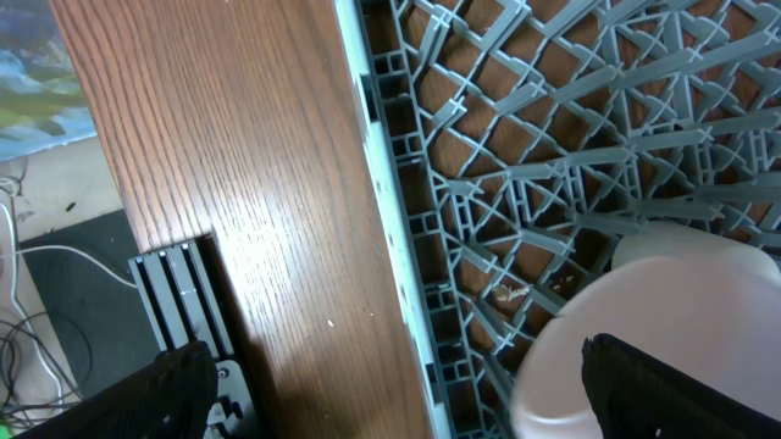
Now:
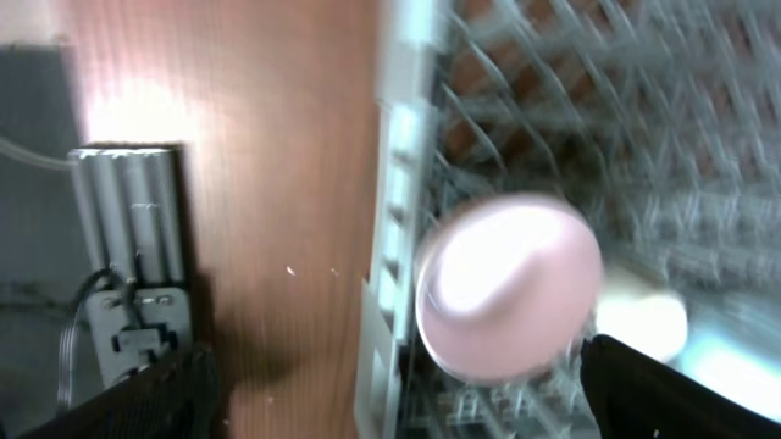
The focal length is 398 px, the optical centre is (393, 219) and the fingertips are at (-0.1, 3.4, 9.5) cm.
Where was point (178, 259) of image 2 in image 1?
[226, 333]
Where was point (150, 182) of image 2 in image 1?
[190, 270]
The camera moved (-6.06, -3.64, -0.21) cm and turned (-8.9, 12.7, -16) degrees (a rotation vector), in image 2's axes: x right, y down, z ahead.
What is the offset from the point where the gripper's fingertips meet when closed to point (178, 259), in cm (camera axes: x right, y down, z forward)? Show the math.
Match in image 1: (226, 333)
Lens distortion: small
Without the rotation = (226, 333) rotated by (8.9, -12.7, 16) degrees = (96, 211)
Disparity in x = 96 - 178 = -82 px
Pixels from centre = 96 - 393 = -297 px
Depth = (focal length × move right - pixels from centre × move ahead) / disparity = (398 × (-6.06) - (-297) × (-0.21)) / (-82) = (-2411.88 - 62.37) / (-82) = -2474.25 / (-82) = 30.2 cm
Right of the camera = (x - centre x) × depth / focal length = (178 - 393) × 30.2 / 398 = -16.3 cm
Down from the camera = (y - centre y) × depth / focal length = (259 - 219) × 30.2 / 398 = 3.0 cm
Offset = (right, down, depth) - fingertips = (-16.3, 3.0, 30.2) - (-0.1, 3.4, 9.5) = (-16.2, -0.4, 20.7) cm
Between the fingers? no
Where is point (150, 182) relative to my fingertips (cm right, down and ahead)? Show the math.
Match in image 1: (190, 270)
Lens distortion: small
Without the rotation = (190, 270) rotated by (8.9, -12.7, 16) degrees = (64, 131)
Disparity in x = 64 - 150 = -86 px
Pixels from centre = 64 - 393 = -329 px
Depth = (focal length × move right - pixels from centre × move ahead) / disparity = (398 × (-6.06) - (-329) × (-0.21)) / (-86) = (-2411.88 - 69.09) / (-86) = -2480.97 / (-86) = 28.8 cm
Right of the camera = (x - centre x) × depth / focal length = (150 - 393) × 28.8 / 398 = -17.6 cm
Down from the camera = (y - centre y) × depth / focal length = (182 - 219) × 28.8 / 398 = -2.7 cm
Offset = (right, down, depth) - fingertips = (-17.6, -2.7, 28.8) - (-0.1, 3.4, 9.5) = (-17.5, -6.1, 19.3) cm
Between the fingers? no
